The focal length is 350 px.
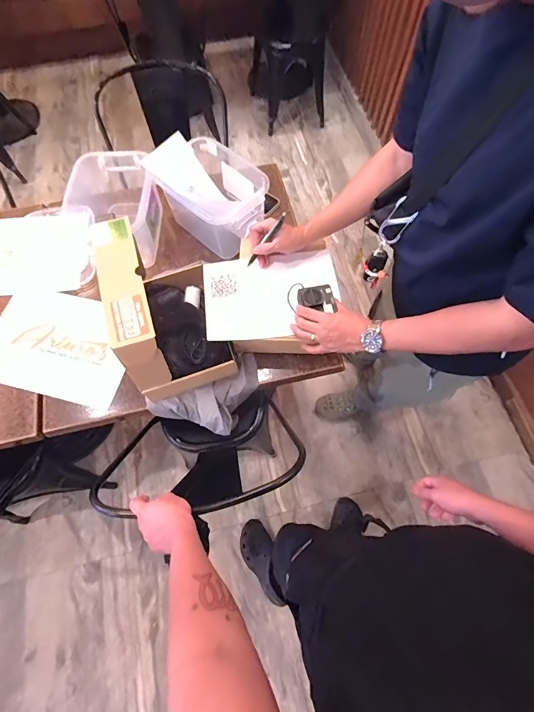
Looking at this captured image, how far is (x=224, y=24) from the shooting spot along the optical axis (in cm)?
163.6

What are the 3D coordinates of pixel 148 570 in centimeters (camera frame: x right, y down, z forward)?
(-41.9, 75.9, 124.5)

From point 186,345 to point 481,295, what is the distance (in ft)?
1.88

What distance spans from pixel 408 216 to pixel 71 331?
769 millimetres

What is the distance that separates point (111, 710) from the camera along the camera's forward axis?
42.25 inches

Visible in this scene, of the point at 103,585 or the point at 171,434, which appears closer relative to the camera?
the point at 171,434

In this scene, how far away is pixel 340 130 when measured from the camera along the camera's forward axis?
200.3 cm

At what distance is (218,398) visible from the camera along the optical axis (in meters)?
0.76

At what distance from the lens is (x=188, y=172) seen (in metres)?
0.86

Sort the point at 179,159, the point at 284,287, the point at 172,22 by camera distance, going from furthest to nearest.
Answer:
the point at 172,22, the point at 179,159, the point at 284,287

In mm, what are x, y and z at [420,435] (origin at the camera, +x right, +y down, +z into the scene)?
(601, 312, 1379)

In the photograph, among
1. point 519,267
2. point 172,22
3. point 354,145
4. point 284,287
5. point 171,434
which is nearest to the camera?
point 519,267

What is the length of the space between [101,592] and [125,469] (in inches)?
15.79

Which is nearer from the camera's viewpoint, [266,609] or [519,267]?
[519,267]

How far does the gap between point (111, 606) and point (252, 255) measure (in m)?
1.22

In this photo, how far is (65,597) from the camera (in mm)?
1190

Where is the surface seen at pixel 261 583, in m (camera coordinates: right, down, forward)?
(-0.020, 0.757, 1.170)

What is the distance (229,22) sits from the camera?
1.64m

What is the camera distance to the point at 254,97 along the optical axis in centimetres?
211.3

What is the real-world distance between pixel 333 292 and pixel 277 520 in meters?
0.91

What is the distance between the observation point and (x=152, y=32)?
5.003ft

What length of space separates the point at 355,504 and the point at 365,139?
1.88 m

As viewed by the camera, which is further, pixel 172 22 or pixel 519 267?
pixel 172 22
